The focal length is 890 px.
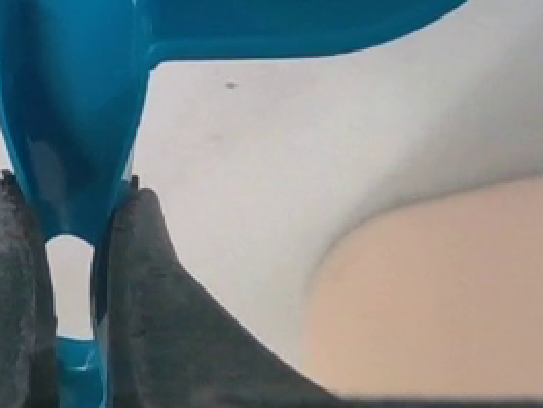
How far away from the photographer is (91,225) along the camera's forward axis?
0.399 ft

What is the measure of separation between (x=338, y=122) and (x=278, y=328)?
85 millimetres

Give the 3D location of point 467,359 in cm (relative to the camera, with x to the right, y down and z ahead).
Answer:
(5.1, 4.1, 26.2)

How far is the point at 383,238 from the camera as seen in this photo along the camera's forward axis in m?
0.319

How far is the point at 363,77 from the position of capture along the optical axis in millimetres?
302

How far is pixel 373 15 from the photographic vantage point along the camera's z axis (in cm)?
12.0

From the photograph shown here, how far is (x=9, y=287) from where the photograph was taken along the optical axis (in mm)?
96

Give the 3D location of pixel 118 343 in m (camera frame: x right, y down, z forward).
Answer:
(-0.015, 0.013, 0.085)

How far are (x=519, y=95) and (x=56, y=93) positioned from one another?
9.10 inches

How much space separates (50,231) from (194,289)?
2.9cm

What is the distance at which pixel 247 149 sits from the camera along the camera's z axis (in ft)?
0.998

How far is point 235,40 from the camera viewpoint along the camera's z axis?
0.117 meters

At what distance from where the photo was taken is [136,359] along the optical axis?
0.081m

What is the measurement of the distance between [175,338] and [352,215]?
0.802 ft

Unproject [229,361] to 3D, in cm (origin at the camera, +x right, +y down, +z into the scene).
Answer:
(-0.4, 1.4, 8.2)

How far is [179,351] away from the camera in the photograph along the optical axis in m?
0.084
